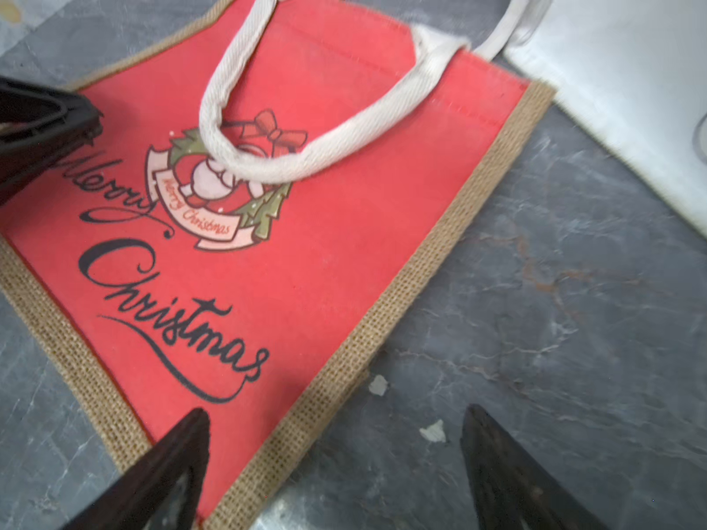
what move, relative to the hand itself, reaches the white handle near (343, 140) Right by 0.2 in, then up by 2.7 in, then forward by 4.5 in
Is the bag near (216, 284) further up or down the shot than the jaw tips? Up
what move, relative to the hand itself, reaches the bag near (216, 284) Left by 2.5 in, then up by 0.1 in, then forward by 3.1 in
